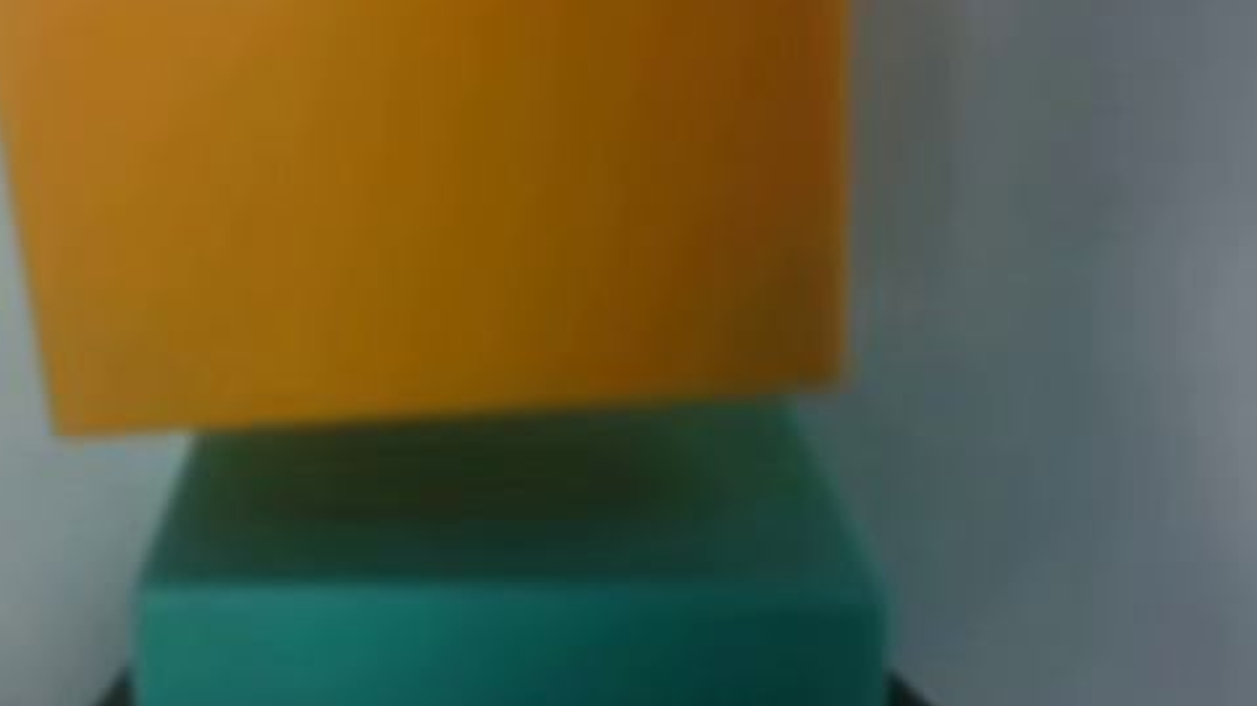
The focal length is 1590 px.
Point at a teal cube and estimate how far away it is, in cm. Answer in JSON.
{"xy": [499, 678], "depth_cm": 9.1}
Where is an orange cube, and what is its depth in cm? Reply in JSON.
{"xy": [410, 6], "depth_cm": 7.7}
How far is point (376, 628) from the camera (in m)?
0.091
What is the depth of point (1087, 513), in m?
0.120
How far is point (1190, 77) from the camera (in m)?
0.113
